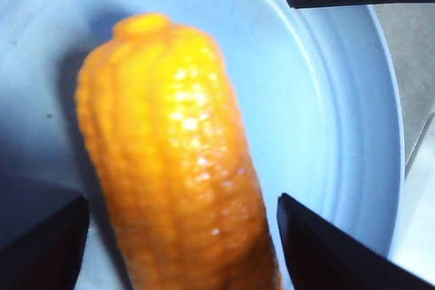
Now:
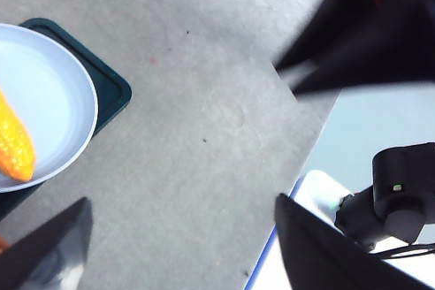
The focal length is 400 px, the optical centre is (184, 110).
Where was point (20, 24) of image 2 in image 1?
out of view
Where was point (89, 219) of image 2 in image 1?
on the gripper
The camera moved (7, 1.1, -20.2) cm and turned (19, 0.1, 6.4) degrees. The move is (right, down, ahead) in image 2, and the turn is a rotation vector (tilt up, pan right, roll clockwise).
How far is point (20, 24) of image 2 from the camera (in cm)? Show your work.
In image 1: out of view, so can't triangulate
Depth ≈ 50.9 cm
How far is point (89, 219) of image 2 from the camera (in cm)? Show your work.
In image 1: it moves with the camera, so can't triangulate
Depth ≈ 12.3 cm
